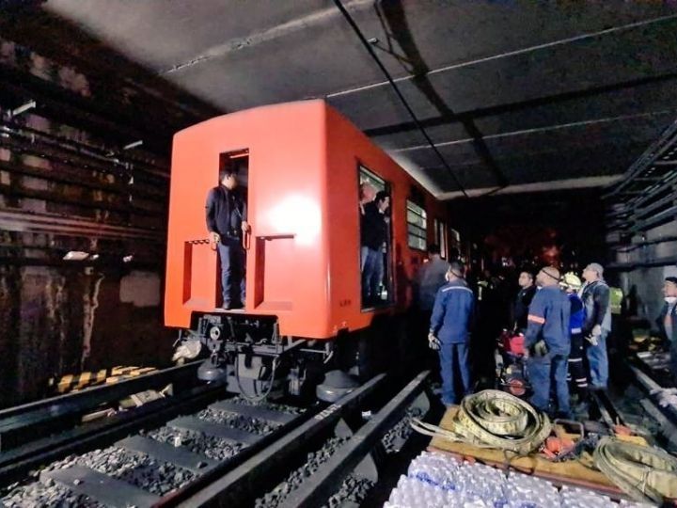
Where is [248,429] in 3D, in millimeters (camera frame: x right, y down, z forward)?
(-870, 1728, 3654)

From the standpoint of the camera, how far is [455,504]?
2268mm

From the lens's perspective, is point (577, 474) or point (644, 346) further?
point (644, 346)

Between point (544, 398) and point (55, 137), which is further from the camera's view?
point (55, 137)

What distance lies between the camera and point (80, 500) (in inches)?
105

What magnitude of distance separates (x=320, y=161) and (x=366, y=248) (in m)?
1.39

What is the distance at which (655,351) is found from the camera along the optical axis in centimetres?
652

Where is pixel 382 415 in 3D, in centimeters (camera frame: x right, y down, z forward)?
(42, 150, 338)

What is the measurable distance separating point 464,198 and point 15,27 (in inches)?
438

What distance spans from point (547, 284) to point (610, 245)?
767 cm

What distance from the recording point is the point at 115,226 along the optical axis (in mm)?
6059

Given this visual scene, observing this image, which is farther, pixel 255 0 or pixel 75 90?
pixel 75 90

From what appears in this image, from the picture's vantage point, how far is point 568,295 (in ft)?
16.9

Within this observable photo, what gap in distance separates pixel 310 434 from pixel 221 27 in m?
4.25

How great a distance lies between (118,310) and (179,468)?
13.2 feet

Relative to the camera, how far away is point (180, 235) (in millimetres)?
4140

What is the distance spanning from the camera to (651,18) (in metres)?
3.60

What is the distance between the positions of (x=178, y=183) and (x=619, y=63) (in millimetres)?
5606

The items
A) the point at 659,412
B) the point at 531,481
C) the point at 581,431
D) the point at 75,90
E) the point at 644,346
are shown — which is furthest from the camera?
the point at 644,346

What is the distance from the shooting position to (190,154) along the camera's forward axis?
419 cm

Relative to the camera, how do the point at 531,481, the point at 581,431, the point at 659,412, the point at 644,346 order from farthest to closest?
the point at 644,346
the point at 659,412
the point at 581,431
the point at 531,481

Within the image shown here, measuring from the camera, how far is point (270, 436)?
3.07m

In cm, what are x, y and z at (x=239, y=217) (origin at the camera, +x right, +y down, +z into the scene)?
(-103, -38, 390)
